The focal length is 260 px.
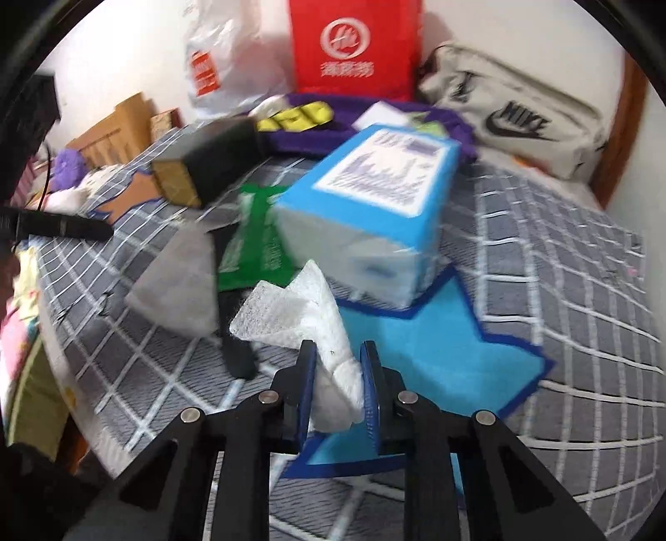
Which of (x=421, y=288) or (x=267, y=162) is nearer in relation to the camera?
(x=421, y=288)

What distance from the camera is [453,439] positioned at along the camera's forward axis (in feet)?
0.200

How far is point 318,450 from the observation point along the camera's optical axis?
0.110 meters

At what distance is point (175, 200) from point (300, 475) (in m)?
0.288

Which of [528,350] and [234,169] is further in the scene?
[234,169]

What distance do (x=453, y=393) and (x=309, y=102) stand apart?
1.617 ft

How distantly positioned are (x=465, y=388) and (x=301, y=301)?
10.3cm

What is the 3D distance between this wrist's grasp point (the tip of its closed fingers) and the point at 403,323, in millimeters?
46

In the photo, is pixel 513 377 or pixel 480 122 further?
pixel 480 122

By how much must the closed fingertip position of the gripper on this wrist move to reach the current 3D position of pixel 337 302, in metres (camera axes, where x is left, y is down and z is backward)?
(0.002, -0.024, -0.033)

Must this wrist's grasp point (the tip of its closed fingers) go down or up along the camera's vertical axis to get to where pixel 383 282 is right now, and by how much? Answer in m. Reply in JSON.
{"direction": "up", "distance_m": 0.037}

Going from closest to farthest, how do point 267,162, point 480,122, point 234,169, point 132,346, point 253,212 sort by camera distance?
point 132,346 < point 253,212 < point 234,169 < point 267,162 < point 480,122

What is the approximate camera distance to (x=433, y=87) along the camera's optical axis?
331 millimetres

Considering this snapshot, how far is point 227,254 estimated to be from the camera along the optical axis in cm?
18.1

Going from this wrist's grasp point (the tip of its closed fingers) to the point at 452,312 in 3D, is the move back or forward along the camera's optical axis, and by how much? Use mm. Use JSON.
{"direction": "forward", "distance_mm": 26}

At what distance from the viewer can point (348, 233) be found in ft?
0.429

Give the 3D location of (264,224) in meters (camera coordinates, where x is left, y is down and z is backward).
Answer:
(0.059, -0.047, -0.197)

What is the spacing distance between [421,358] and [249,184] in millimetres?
223

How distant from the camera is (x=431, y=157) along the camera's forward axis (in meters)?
0.167

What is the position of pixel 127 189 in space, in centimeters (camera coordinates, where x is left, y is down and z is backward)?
(34.4, -15.3, -29.0)

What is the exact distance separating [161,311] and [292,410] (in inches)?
5.92

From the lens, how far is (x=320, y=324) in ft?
0.390

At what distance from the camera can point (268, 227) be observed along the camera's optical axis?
195mm

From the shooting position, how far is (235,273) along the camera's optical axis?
0.171m

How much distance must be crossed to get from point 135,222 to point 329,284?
0.256 meters

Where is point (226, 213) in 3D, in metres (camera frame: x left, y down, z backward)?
(0.108, -0.067, -0.224)

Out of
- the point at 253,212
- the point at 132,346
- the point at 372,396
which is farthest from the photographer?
the point at 253,212
